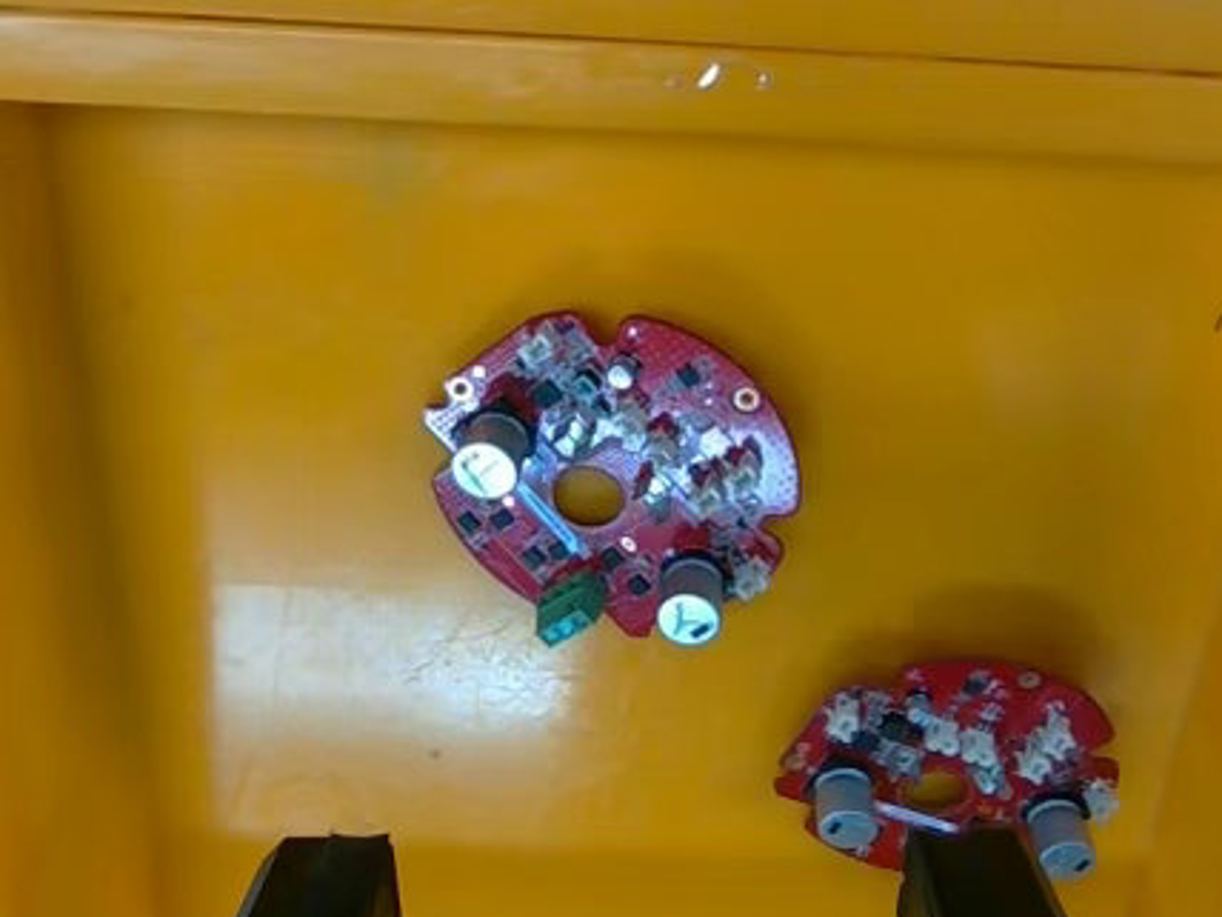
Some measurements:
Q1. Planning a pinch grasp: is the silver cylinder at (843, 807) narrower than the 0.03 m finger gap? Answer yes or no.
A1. Yes.

